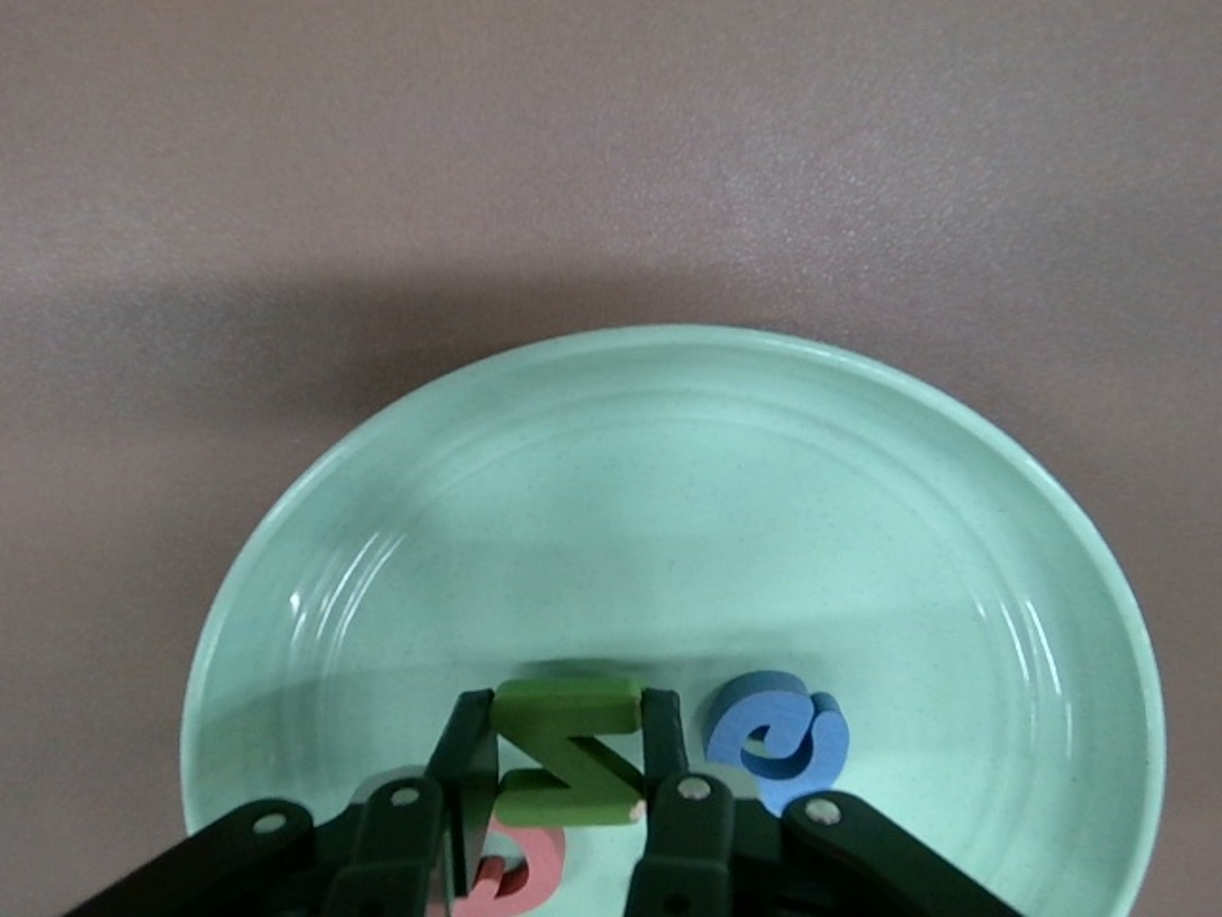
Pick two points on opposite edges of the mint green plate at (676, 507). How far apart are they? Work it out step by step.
Physical size ≈ 17.3 cm
Opposite edges: (241, 555), (1150, 649)
Size in the image = √((1150 − 241)² + (649 − 555)²) = 914 px
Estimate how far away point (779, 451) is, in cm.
15.3
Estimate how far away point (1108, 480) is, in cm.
15.9
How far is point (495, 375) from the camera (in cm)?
12.9
